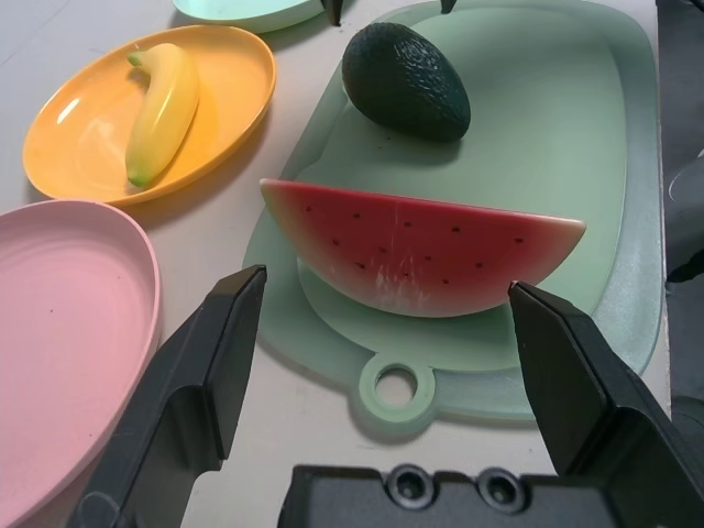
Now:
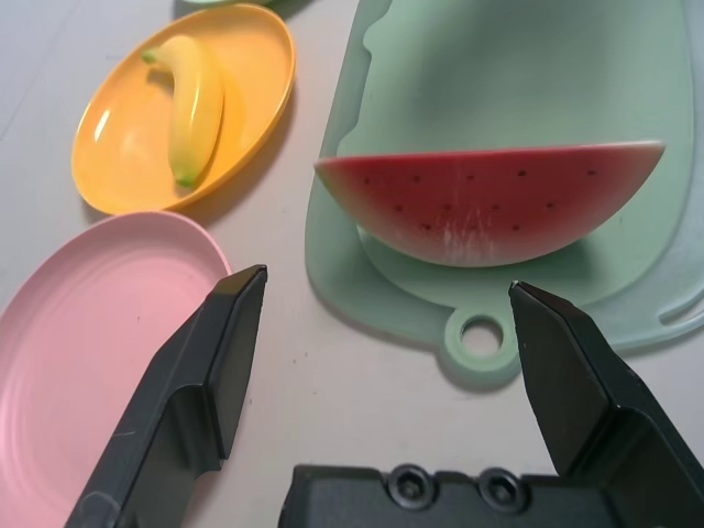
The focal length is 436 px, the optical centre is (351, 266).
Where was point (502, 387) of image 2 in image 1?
[408, 441]
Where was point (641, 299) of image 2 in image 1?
hidden
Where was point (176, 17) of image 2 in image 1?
[172, 26]
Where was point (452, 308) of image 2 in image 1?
[373, 352]
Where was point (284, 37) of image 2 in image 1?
[268, 65]
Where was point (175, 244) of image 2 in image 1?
[111, 241]
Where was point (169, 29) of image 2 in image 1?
[161, 35]
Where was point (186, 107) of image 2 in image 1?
[155, 109]
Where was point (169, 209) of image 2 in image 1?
[114, 204]
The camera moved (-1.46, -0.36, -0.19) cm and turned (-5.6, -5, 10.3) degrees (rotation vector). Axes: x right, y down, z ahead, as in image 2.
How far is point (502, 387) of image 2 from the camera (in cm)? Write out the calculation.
In image 1: (408, 441)
Lens distortion: small
Without the rotation = (408, 441) rotated by (5.6, 5, -10.3) degrees = (471, 380)
Disparity in x = 471 - 502 = -31 px
Pixels from centre = 471 - 351 = 120 px
Depth = (focal length * move right - pixels from centre * move ahead) / disparity = (436 * (-1.46) - 120 * (-0.19)) / (-31) = (-636.56 - (-22.8)) / (-31) = -613.76 / (-31) = 19.8 cm
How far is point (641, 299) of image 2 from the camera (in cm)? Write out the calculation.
In image 1: hidden, so can't triangulate
Estimated depth ≈ 18.6 cm
